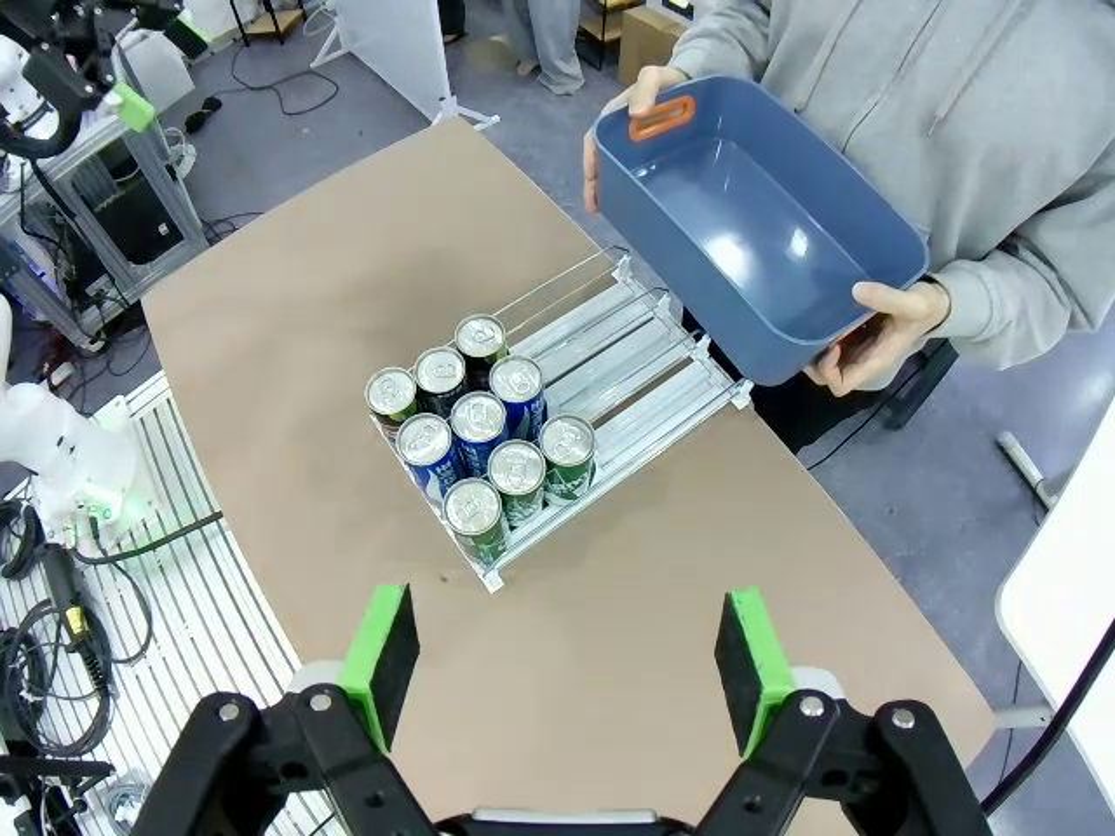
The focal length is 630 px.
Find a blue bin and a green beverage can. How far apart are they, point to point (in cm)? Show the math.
Blue bin: at (744, 209), depth ≈ 58.1 cm
Green beverage can: at (567, 439), depth ≈ 56.7 cm
Difference in the image plane ≈ 29.0 cm
Depth difference = 58.1 − 56.7 = 1.4 cm
Total distance = √(difference in the image plane² + depth difference²) = √(29.0² + 1.4²) = 29.0 cm
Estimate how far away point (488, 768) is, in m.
0.58
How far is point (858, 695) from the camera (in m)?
0.60
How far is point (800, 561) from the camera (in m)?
0.66
